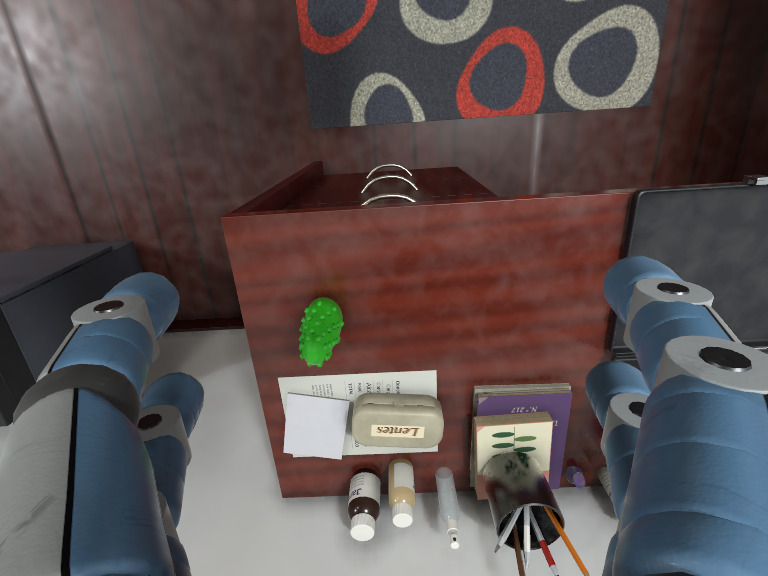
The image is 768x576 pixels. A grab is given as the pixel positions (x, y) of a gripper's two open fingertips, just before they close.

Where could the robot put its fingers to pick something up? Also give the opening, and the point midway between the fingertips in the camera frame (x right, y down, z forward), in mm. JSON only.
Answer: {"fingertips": [[293, 330], [341, 345]], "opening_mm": 63, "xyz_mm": [-84, 63, 517]}

